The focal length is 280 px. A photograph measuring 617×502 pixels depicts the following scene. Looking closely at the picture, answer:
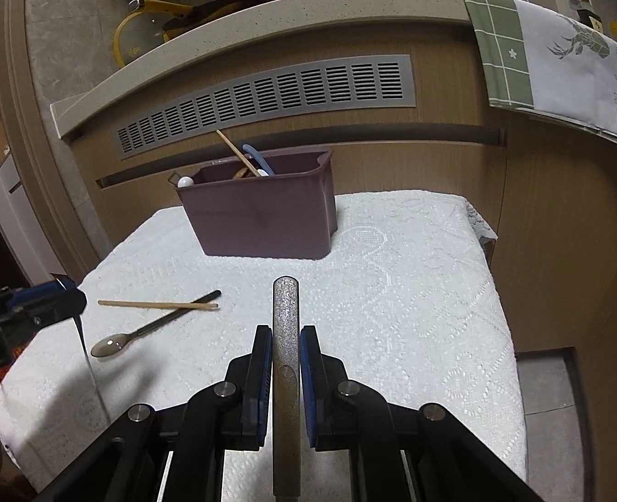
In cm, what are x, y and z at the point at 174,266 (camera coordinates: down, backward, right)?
(2.0, -35.4, -18.3)

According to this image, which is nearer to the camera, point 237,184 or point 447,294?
point 447,294

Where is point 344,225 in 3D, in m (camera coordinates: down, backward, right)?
(-0.033, -0.369, 0.048)

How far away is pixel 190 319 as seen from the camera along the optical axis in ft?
0.870

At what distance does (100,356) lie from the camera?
0.711 feet

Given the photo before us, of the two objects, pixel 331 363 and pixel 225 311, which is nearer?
pixel 331 363

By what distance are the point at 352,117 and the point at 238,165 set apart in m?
0.180

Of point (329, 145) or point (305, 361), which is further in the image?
point (329, 145)

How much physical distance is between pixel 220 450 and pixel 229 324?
20.6 cm

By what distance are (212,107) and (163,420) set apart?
465 mm

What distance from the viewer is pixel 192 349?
231 mm

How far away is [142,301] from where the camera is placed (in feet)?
0.991

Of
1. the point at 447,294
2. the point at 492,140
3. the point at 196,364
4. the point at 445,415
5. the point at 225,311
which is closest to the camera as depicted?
the point at 445,415

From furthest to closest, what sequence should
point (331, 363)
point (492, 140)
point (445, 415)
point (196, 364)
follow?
1. point (492, 140)
2. point (196, 364)
3. point (331, 363)
4. point (445, 415)

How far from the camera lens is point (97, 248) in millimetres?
623

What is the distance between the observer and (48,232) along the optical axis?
52.7 cm

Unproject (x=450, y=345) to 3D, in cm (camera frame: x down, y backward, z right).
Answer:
(7.4, -19.5, 11.5)

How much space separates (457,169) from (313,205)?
25.8cm

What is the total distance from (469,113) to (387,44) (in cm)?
15.1

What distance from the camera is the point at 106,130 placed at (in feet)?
1.525

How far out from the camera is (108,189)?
56.1 cm

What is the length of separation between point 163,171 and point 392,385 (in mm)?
556

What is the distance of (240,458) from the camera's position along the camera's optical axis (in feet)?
0.479
